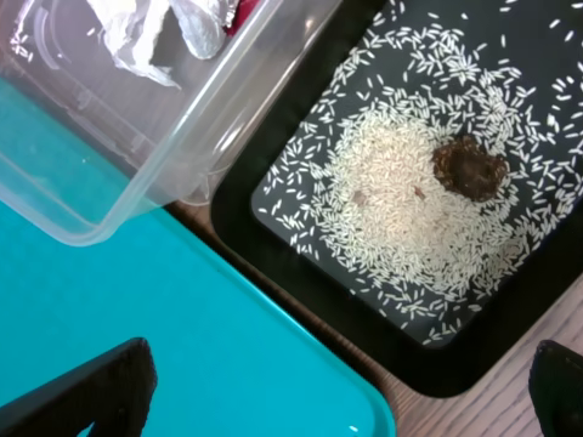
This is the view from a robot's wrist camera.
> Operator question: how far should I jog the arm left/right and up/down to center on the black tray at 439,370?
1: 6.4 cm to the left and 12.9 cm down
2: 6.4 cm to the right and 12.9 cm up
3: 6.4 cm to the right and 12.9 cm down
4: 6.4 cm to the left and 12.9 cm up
3
